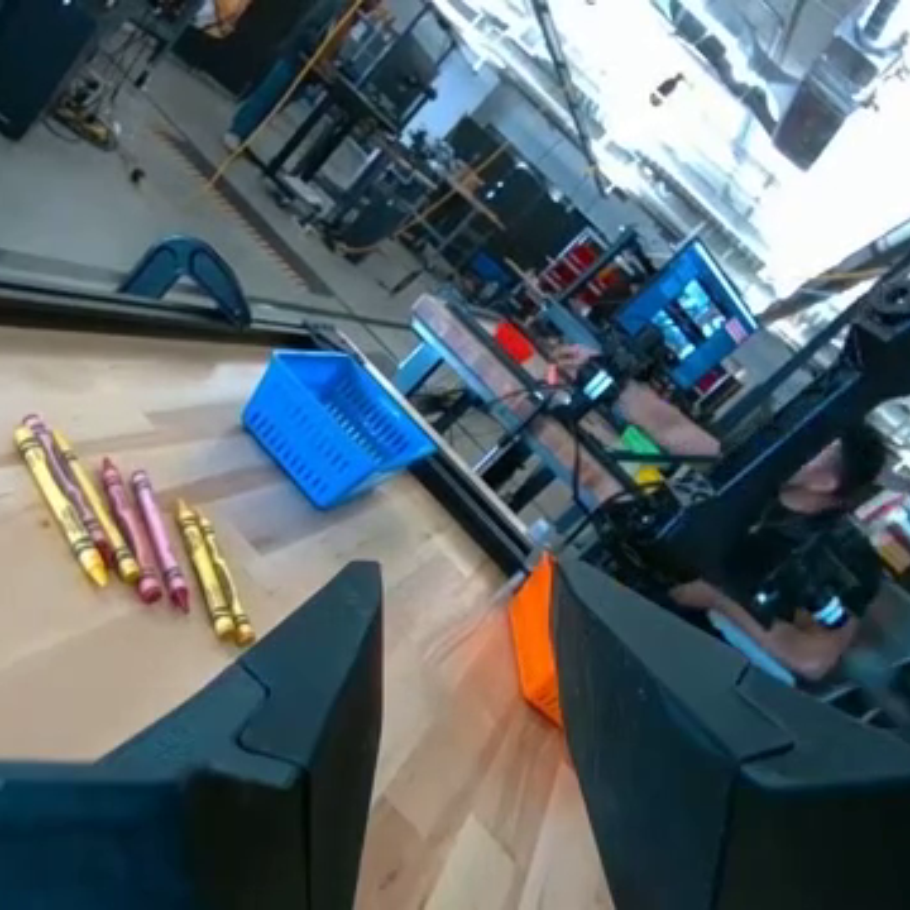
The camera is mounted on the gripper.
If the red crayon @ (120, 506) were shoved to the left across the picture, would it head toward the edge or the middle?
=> the edge
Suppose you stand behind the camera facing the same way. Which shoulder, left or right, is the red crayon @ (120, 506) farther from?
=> right
